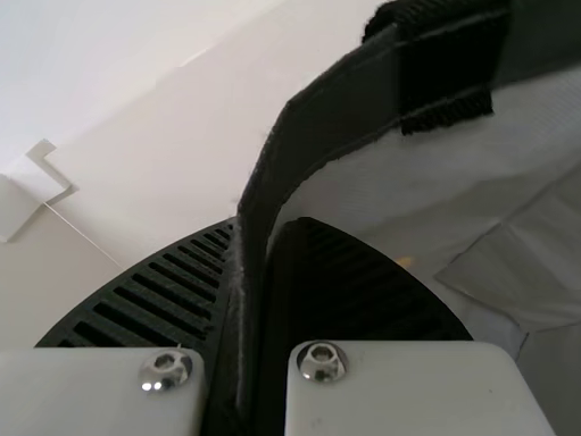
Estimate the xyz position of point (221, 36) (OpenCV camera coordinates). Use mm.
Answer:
(-62, -162, 388)

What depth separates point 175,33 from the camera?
40.0 cm

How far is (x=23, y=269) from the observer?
0.591m

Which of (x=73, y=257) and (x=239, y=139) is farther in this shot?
(x=73, y=257)

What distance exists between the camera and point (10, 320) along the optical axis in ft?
1.846

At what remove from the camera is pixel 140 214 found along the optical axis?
59.8 cm

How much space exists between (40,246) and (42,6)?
32.7cm

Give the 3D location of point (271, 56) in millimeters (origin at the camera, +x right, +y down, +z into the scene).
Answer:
(-17, -142, 380)

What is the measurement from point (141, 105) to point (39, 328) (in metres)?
0.332

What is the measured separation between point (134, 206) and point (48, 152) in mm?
128

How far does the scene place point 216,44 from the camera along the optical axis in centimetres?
39.1

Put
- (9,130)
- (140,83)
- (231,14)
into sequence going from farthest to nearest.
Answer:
(9,130) > (140,83) > (231,14)

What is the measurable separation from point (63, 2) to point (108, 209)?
0.918 feet

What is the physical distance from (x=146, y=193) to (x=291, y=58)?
0.939 ft

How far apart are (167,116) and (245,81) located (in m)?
0.108

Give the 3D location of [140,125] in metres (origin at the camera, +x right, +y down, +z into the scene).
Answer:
(-0.166, -0.103, 0.489)

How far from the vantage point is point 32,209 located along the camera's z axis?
2.036 feet

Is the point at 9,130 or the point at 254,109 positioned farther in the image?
the point at 9,130

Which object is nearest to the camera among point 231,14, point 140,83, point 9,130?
point 231,14

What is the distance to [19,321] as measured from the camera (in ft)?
1.869

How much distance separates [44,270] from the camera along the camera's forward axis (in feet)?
2.003

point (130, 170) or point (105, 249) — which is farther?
point (105, 249)

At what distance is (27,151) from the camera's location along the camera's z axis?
581 mm
